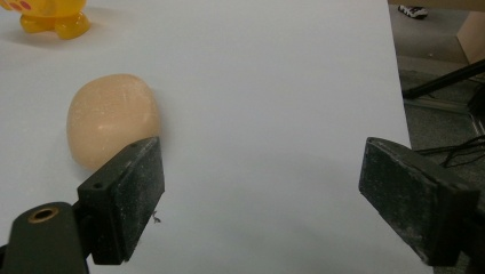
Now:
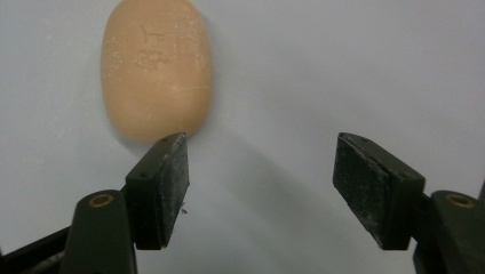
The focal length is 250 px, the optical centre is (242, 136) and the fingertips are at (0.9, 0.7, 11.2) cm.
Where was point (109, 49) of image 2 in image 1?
[73, 110]
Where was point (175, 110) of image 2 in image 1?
[128, 131]
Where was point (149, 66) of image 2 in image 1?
[105, 110]
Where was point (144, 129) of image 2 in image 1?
[104, 152]
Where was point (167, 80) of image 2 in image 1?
[119, 114]
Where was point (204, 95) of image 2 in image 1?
[153, 119]
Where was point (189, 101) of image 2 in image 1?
[140, 122]
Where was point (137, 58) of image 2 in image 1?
[95, 108]
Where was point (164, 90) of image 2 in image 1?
[118, 120]
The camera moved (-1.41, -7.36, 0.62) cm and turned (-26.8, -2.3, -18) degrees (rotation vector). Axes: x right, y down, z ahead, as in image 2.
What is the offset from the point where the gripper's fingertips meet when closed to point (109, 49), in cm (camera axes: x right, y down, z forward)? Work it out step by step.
In image 1: (73, 110)
Lens distortion: small
Without the rotation = (73, 110) rotated by (26.8, 2.3, 18) degrees = (89, -86)
Parallax in y = -86 - 49 = -135 px
Pixels from centre = -86 - 136 = -222 px
Depth = (focal length * move down - pixels from centre * move ahead) / parallax = (250 * (-7.36) - (-222) * 0.62) / (-135) = (-1840 - (-137.64)) / (-135) = -1702.36 / (-135) = 12.6 cm
Right of the camera = (x - centre x) * depth / focal length = (109 - 242) * 12.6 / 250 = -6.7 cm
Down from the camera = (y - centre y) * depth / focal length = (49 - 136) * 12.6 / 250 = -4.4 cm
Offset = (right, down, depth) - fingertips = (-6.7, -4.4, 12.6) - (0.9, 0.7, 11.2) = (-7.6, -5.1, 1.4) cm
If I closed now, would that point be between the fingertips? no
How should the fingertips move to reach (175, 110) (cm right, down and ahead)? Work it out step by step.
In image 1: (128, 131)
Lens distortion: small
Without the rotation = (128, 131) rotated by (26.8, 2.3, 18) degrees = (150, -35)
Parallax in y = -35 - 110 = -145 px
Pixels from centre = -35 - 136 = -171 px
Depth = (focal length * move down - pixels from centre * move ahead) / parallax = (250 * (-7.36) - (-171) * 0.62) / (-145) = (-1840 - (-106.02)) / (-145) = -1733.98 / (-145) = 12.0 cm
Right of the camera = (x - centre x) * depth / focal length = (175 - 242) * 12.0 / 250 = -3.2 cm
Down from the camera = (y - centre y) * depth / focal length = (110 - 136) * 12.0 / 250 = -1.2 cm
Offset = (right, down, depth) - fingertips = (-3.2, -1.2, 12.0) - (0.9, 0.7, 11.2) = (-4.1, -1.9, 0.8) cm
If I closed now, would that point be between the fingertips? maybe
